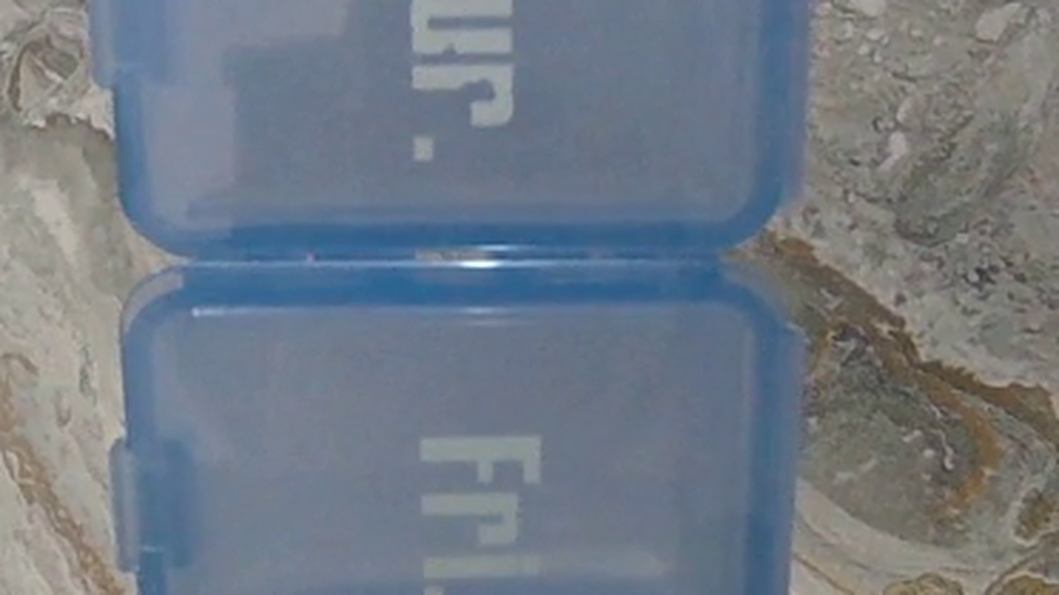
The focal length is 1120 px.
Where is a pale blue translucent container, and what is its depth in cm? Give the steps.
Pixel: (451, 232)
Opposite edges: (126, 394), (798, 394)
Apparent span = 798 - 126 = 672 px
Actual span ≈ 3.9 cm
Distance from the camera = focal length × actual span / apparent span = 1120 × 3.9 / 672 = 6.5 cm
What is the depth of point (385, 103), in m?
0.062
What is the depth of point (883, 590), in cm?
14.9
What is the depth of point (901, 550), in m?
0.148
